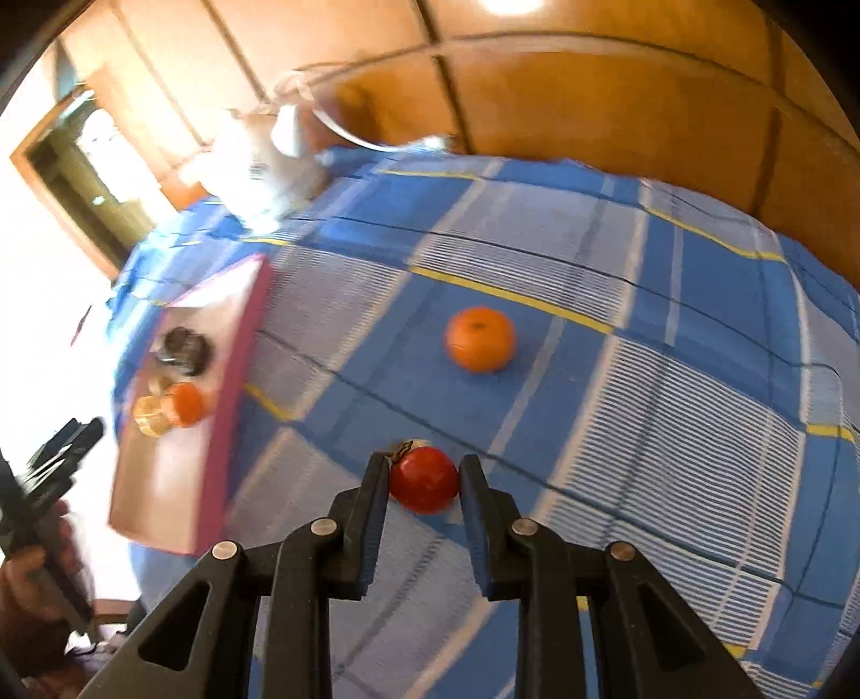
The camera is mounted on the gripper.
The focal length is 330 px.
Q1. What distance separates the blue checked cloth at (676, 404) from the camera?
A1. About 157 mm.

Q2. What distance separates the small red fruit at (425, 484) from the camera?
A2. About 106 mm.

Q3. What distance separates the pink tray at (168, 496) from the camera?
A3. About 224 mm.

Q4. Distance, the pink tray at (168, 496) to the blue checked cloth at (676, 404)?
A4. About 406 mm.

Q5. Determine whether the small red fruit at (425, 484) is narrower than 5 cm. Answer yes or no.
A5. Yes.

